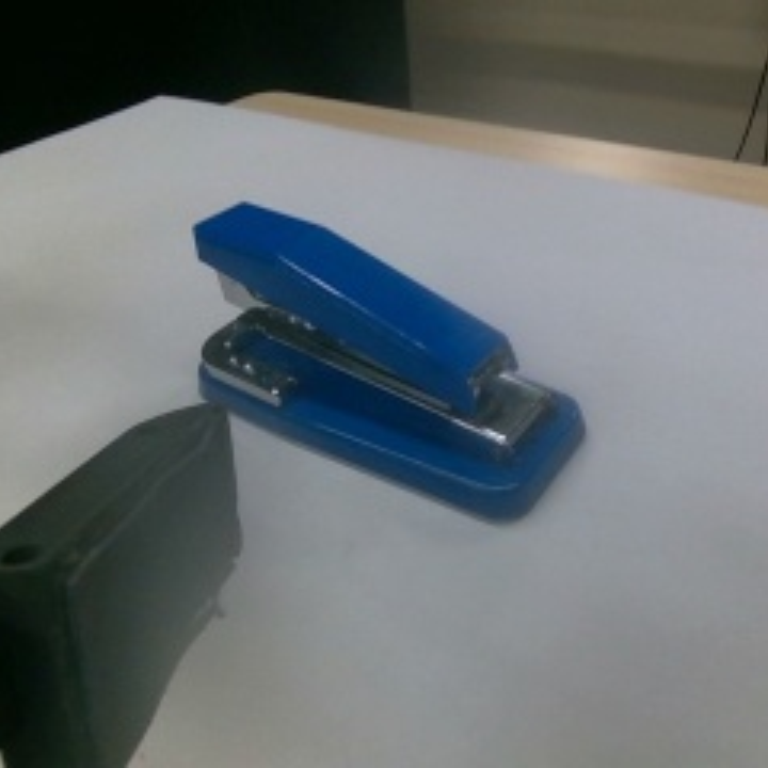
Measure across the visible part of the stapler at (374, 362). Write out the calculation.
True size ≈ 5.7 cm
Opposite edges: (332, 451), (412, 284)
Size in pixels = sqrt((412 - 332)^2 + (451 - 284)^2) = 185 px
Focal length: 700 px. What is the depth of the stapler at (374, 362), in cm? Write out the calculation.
Depth = focal length * true size / size in pixels = 700 * 5.7 / 185 = 21.6 cm
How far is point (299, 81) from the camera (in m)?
1.066
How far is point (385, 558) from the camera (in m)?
0.186
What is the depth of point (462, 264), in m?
0.307
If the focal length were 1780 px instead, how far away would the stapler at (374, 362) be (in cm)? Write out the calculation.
Depth = focal length * true size / size in pixels = 1780 * 5.7 / 185 = 54.8 cm
